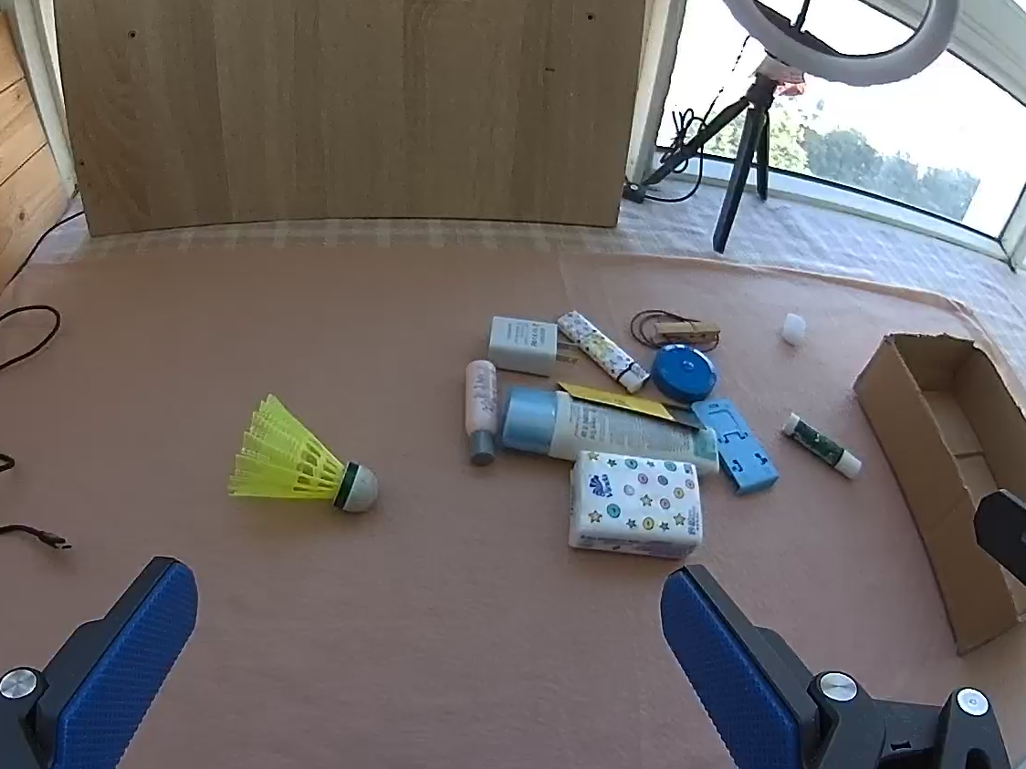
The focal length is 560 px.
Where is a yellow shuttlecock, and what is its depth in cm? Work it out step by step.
Position in the image: (303, 461)
Edges: (241, 442), (376, 480)
Apparent size = √((376 − 241)² + (480 − 442)²) = 140 px
Actual size ≈ 7.7 cm
Distance = focal length × actual size / apparent size = 560 × 7.7 / 140 = 30.8 cm
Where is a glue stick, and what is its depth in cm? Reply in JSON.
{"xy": [822, 443], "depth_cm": 33.6}
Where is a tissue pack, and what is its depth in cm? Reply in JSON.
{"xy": [637, 505], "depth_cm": 29.0}
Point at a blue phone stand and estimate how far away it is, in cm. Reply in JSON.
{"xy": [738, 446], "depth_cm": 34.2}
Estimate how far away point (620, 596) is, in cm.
28.4
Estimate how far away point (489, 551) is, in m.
0.302
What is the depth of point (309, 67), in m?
0.423
